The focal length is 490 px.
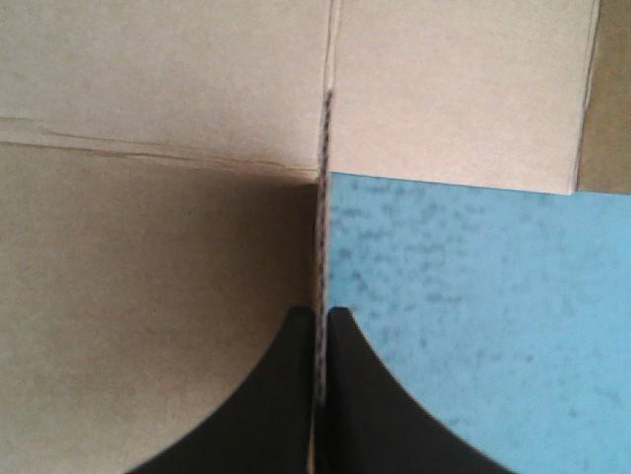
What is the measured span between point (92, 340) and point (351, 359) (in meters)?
0.106

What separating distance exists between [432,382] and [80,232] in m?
0.141

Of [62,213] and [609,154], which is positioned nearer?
[62,213]

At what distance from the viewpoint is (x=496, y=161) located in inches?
7.57

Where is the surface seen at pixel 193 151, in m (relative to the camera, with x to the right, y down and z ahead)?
(-0.040, -0.021, 0.164)

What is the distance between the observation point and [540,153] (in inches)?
7.76

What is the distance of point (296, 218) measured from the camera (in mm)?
173

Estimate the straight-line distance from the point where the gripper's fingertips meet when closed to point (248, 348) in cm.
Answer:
5.8

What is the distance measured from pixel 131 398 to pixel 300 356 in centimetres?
9.9

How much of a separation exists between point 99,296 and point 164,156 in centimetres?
5.0

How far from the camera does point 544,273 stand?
20.3 centimetres

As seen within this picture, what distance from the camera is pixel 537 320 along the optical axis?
20.4 centimetres

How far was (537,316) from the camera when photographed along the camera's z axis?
0.204 metres

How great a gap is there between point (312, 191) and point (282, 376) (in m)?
0.095

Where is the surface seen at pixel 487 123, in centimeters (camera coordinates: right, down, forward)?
(6.7, -3.5, 19.0)

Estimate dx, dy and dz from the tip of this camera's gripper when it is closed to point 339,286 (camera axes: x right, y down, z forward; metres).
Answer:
(0.008, -0.005, 0.058)

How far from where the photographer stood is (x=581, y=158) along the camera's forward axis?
0.202m

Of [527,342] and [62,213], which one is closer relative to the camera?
[62,213]

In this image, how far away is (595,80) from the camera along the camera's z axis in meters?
0.198

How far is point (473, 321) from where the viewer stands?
0.645 ft

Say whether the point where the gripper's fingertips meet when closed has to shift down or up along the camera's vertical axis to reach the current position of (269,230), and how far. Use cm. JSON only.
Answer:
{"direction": "up", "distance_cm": 2.6}

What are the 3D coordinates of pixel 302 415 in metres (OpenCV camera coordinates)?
(-0.002, 0.033, 0.079)

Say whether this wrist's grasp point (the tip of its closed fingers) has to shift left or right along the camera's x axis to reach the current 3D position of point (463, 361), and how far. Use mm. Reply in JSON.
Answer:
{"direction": "right", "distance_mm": 59}

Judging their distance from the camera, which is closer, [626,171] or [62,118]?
[62,118]
